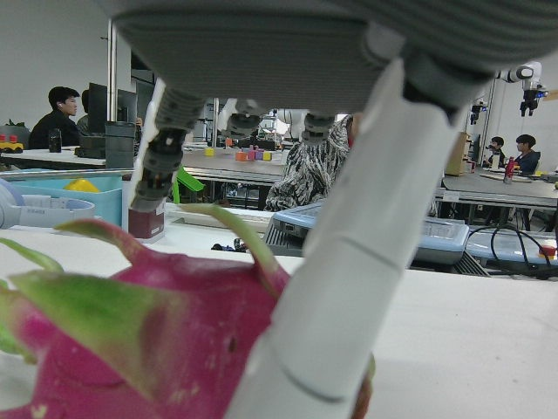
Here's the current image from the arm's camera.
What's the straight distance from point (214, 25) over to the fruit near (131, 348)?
roughly 0.076 metres

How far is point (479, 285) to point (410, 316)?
roughly 0.117 metres

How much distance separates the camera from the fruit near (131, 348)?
roughly 0.098 metres

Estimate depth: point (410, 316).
roughly 0.307 metres

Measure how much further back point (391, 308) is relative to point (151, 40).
roughly 0.236 metres

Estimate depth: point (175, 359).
roughly 0.098 metres

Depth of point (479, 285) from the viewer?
roughly 0.382 metres

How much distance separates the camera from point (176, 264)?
roughly 0.123 metres

